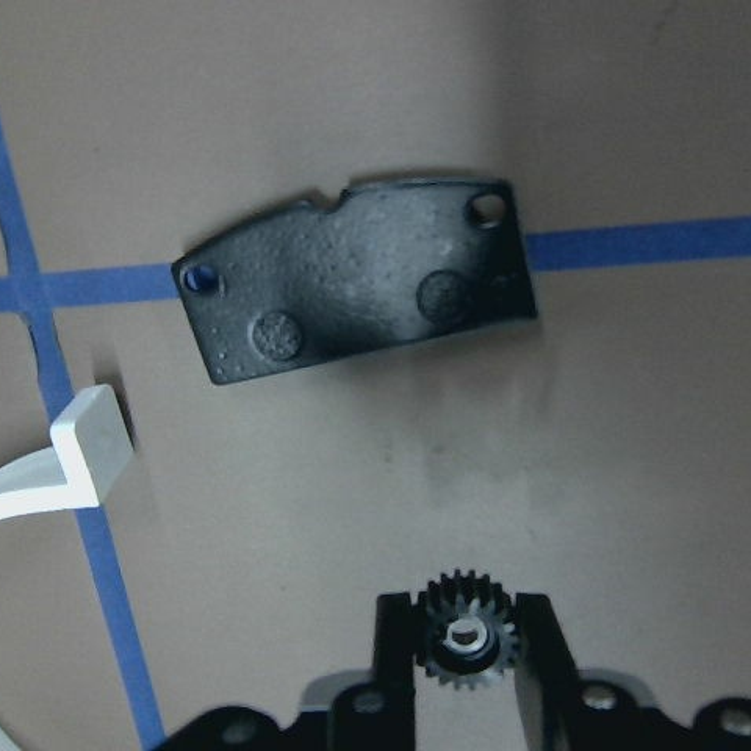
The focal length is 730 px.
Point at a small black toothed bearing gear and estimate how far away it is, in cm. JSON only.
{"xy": [470, 642], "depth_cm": 13.8}
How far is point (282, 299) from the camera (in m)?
0.181
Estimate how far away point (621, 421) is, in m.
0.196
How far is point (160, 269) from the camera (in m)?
0.193
